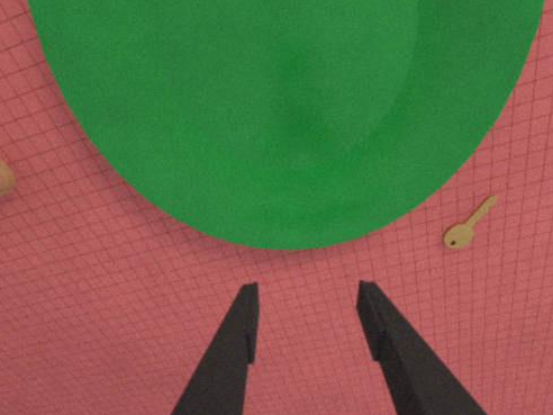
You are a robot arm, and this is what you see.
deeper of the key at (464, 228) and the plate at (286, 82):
The key.
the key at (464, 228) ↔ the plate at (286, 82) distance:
0.162 m.
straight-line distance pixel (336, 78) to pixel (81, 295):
0.266 m.
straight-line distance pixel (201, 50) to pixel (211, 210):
0.093 m.
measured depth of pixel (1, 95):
0.192 m.
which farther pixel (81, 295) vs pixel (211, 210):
Pixel (81, 295).
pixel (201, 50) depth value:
0.172 m.
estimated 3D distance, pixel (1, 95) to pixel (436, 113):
0.260 m.
